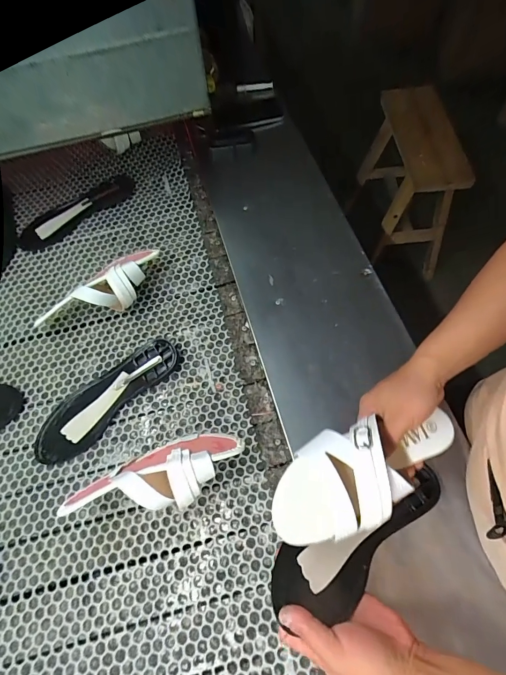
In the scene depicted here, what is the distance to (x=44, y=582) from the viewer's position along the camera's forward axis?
0.46 metres

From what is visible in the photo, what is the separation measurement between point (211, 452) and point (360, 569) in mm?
214

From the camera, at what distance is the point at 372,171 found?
1435 mm

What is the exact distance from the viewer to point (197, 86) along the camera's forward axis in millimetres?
582

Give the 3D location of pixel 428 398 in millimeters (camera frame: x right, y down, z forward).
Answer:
(199, 69, 395)

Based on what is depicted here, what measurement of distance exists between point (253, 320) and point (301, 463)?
275mm

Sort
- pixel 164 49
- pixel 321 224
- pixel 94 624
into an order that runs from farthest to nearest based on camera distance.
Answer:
pixel 321 224 > pixel 164 49 > pixel 94 624

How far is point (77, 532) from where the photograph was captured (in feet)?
1.59

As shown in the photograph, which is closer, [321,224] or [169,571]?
[169,571]

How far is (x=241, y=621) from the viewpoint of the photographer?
42.8 centimetres

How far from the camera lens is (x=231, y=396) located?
552 millimetres

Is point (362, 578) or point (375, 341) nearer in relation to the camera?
point (362, 578)

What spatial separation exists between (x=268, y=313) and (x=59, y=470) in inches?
15.85

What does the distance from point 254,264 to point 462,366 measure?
0.37m

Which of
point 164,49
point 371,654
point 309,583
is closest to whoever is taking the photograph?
point 371,654

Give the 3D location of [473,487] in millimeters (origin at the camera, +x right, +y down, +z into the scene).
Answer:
(247, 168, 390)

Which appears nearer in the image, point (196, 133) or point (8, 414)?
point (8, 414)

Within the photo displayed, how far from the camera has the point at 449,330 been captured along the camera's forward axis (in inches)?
15.68

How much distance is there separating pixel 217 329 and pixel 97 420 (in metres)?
0.24

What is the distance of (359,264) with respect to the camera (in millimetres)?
614

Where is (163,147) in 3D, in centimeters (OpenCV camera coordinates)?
(-20.8, -44.1, 80.9)

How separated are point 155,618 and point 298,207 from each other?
67.1cm

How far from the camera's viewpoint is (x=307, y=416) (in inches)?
20.78
